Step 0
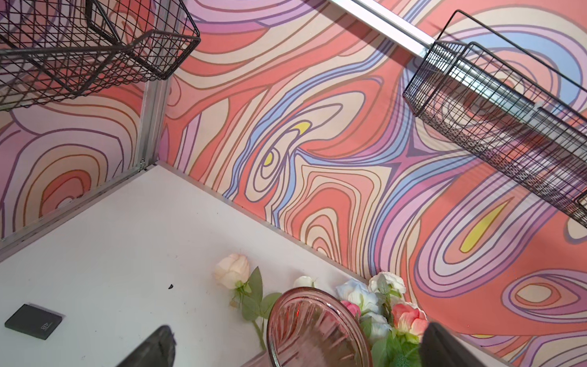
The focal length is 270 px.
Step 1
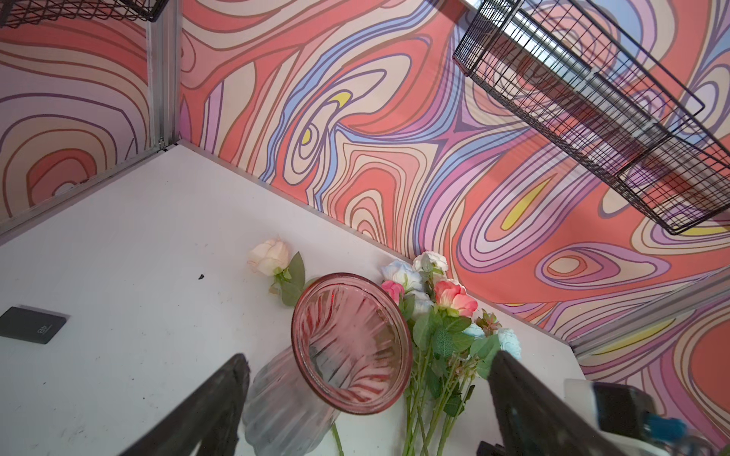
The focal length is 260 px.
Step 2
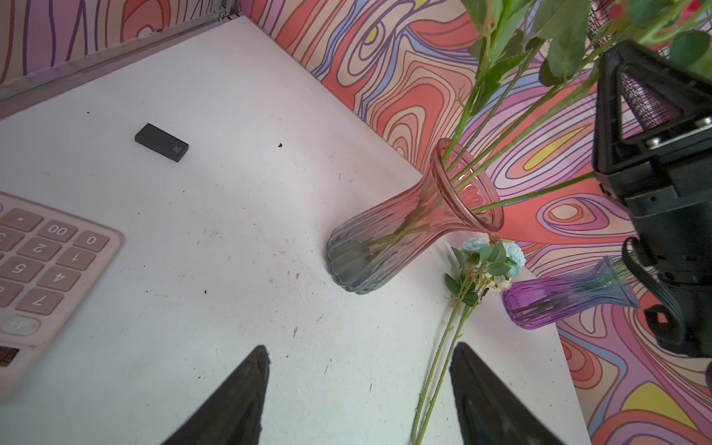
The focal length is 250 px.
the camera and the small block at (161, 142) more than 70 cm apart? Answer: no
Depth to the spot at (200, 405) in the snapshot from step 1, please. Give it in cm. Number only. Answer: 6.9
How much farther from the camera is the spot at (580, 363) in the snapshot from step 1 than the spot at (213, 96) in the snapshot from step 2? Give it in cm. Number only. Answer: 38.7
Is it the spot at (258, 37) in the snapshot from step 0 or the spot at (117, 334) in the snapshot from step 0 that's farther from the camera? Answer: spot at (258, 37) in the snapshot from step 0
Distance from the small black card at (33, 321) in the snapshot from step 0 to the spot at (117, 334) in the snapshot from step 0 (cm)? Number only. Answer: 9.0
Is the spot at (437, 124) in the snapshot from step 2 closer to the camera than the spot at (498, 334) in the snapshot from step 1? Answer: no
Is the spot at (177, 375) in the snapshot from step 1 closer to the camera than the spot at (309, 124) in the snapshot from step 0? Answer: yes
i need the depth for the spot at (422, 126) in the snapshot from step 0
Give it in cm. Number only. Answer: 51.8
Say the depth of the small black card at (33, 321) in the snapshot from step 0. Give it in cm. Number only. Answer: 31.2
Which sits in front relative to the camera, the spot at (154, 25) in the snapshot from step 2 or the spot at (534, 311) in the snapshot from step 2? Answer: spot at (154, 25) in the snapshot from step 2
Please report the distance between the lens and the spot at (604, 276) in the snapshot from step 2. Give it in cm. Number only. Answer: 49.0
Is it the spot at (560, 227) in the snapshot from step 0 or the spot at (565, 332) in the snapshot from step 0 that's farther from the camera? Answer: spot at (565, 332) in the snapshot from step 0
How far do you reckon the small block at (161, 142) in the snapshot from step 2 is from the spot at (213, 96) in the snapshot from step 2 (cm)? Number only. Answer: 12.0
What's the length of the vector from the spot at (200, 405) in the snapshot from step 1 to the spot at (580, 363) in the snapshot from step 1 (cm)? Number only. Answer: 102.7
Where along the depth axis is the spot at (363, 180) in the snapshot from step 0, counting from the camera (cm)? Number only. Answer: 58.3
